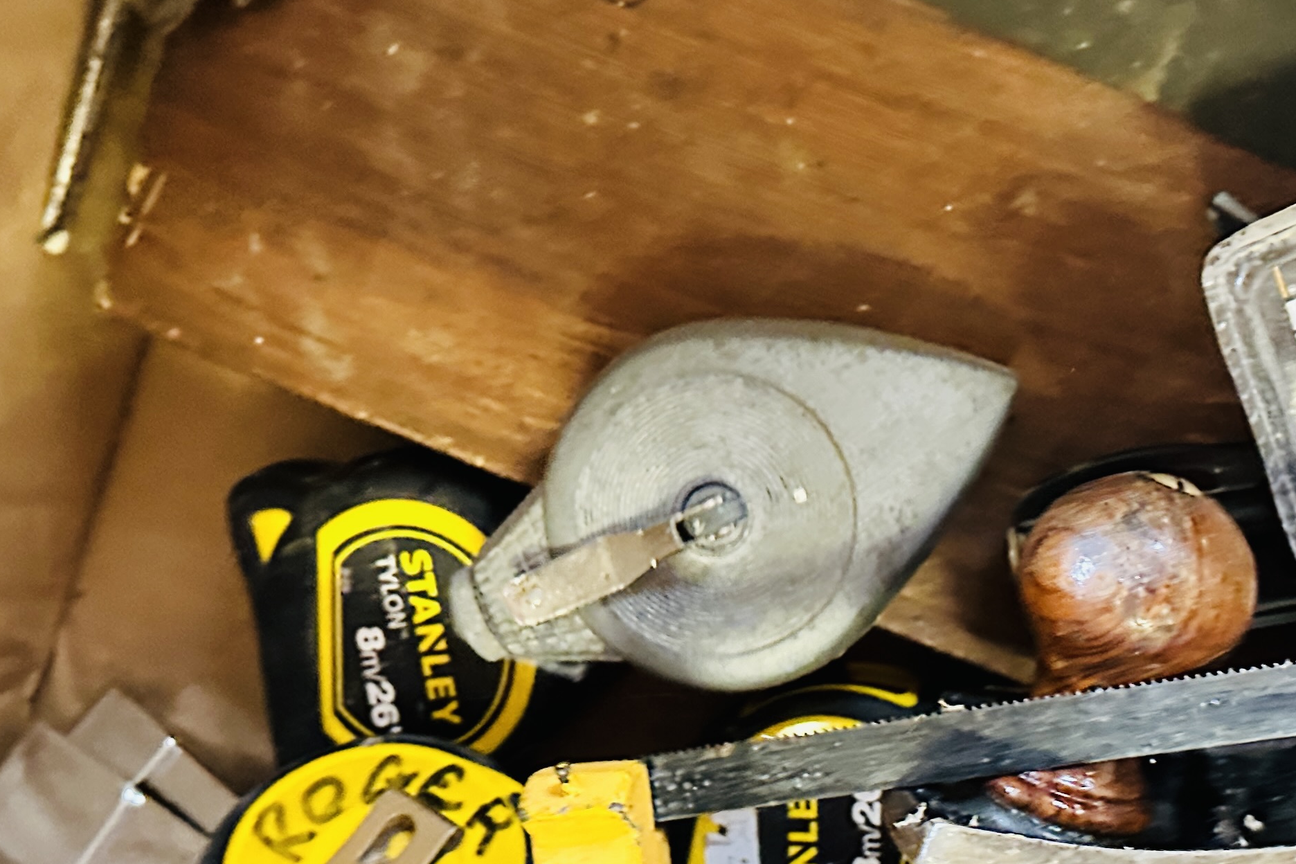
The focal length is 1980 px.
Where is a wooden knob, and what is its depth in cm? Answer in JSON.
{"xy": [1125, 620], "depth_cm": 33.9}
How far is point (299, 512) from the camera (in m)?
0.438
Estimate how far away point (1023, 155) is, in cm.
38.5
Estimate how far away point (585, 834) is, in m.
0.310
